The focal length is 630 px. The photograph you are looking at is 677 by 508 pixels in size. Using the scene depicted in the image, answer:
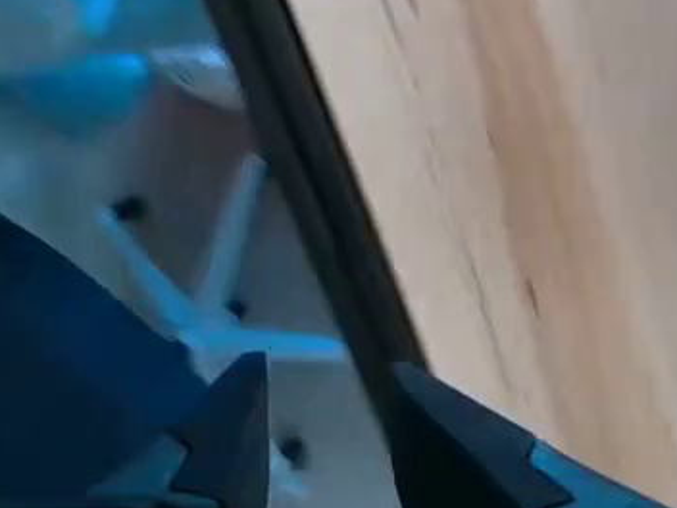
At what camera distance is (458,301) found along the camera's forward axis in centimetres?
16.1

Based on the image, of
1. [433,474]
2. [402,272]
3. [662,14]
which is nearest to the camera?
[433,474]

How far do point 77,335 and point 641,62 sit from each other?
2.436 feet

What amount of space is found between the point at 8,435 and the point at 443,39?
91.4 centimetres

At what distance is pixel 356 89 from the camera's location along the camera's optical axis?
0.502 ft

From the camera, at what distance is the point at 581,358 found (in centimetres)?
15.3

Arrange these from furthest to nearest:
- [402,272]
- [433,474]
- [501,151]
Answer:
[402,272] → [501,151] → [433,474]

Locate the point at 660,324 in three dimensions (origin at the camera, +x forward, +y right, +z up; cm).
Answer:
(14.3, 7.0, -1.6)

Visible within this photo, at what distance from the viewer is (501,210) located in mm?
149

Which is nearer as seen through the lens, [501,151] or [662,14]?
[662,14]

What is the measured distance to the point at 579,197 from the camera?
14.1cm

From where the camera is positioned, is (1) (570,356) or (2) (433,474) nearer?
(2) (433,474)

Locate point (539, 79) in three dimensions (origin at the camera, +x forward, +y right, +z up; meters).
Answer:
(0.137, 0.042, 0.036)

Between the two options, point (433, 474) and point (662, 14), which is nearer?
point (433, 474)

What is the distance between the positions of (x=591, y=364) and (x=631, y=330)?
0.042 ft

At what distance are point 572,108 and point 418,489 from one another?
0.289 ft

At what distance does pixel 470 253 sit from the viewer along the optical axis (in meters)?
0.155

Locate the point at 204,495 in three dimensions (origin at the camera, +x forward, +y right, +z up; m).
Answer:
(0.058, -0.013, -0.023)

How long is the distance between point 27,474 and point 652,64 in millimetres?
954

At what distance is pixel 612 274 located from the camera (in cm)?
14.4

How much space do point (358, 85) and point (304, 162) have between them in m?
0.025

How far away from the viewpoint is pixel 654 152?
5.22 inches

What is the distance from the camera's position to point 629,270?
0.466ft
